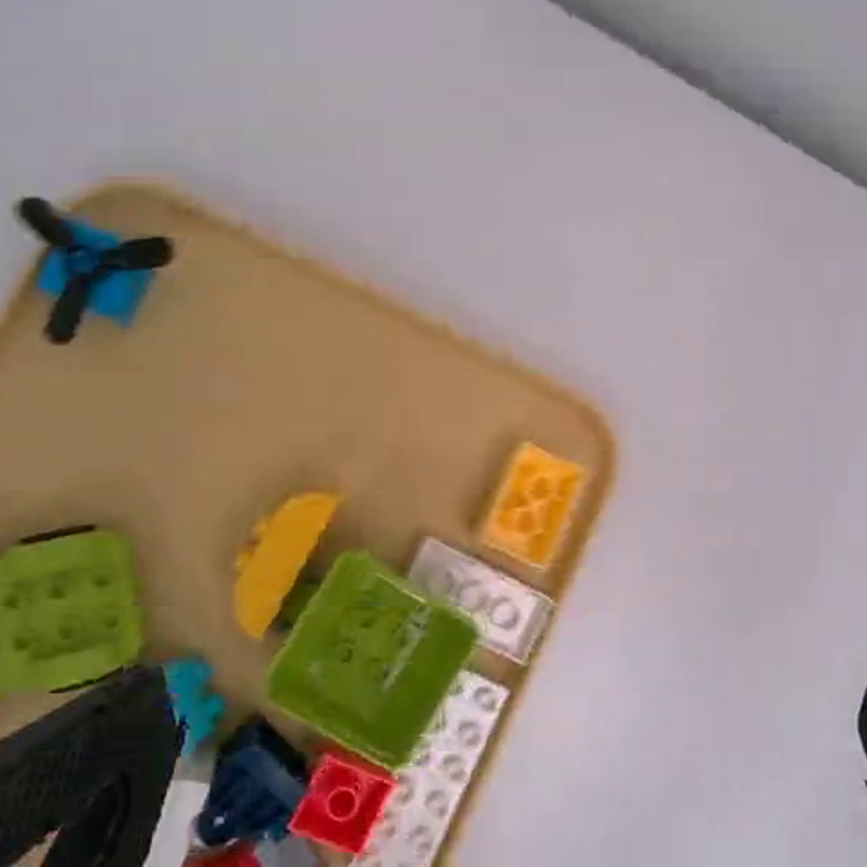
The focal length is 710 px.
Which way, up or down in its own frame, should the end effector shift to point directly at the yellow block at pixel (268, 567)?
Down
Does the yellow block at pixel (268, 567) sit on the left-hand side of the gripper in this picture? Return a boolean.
True
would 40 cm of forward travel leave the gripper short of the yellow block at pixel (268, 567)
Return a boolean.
False
